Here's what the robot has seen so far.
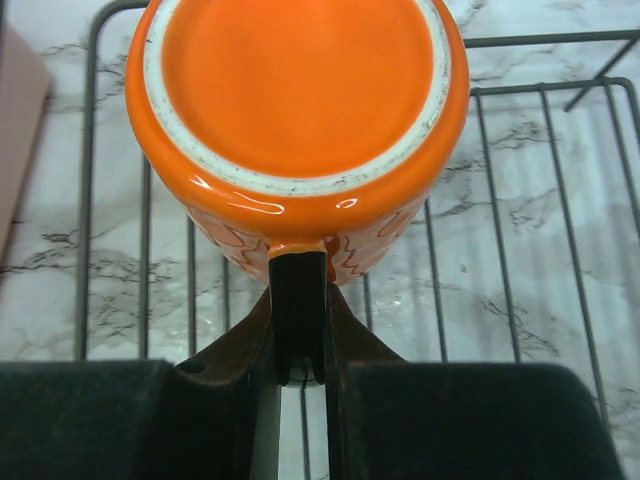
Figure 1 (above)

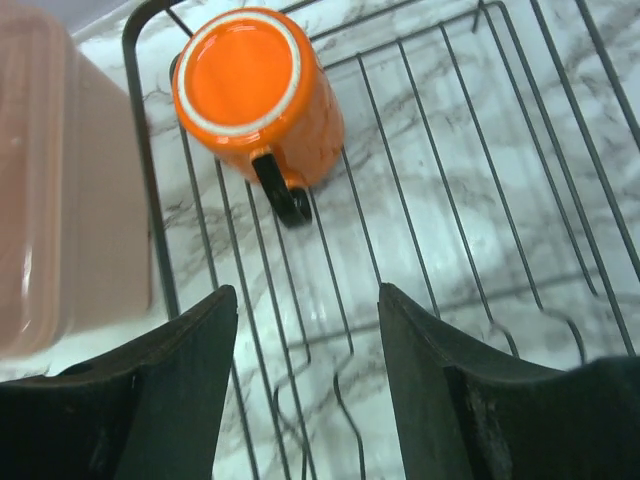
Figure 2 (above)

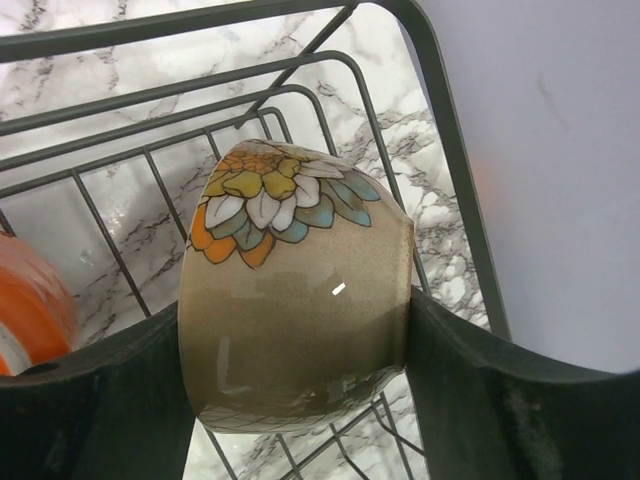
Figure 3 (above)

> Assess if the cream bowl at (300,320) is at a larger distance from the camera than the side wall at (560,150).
nope
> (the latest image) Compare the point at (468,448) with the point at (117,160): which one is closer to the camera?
the point at (468,448)
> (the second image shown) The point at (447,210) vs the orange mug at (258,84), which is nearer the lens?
the orange mug at (258,84)
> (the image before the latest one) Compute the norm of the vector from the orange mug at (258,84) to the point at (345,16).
161 mm
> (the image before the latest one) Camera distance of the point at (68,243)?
230 mm
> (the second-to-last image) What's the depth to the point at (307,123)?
213 mm
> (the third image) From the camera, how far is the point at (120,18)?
188 mm
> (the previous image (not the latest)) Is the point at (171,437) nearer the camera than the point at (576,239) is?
yep
